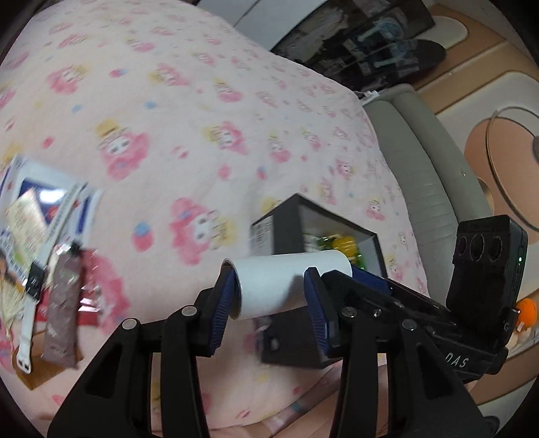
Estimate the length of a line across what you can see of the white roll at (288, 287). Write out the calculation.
True size ~ 3.8 cm
Edge pixels: (286, 254), (290, 309)
Size in pixels = sqrt((290 - 286)**2 + (309 - 254)**2) = 55 px
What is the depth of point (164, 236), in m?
0.23
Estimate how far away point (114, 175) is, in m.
0.21
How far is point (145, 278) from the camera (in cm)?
20.0
